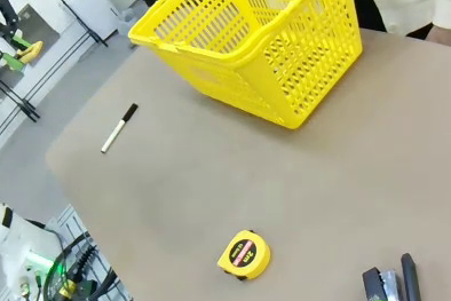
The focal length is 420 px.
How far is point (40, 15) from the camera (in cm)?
375.8
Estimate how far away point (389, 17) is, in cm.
71.8
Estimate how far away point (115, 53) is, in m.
3.797
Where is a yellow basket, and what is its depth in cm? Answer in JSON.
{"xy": [294, 37], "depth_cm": 51.7}
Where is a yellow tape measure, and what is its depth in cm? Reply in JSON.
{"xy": [245, 258], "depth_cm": 51.7}
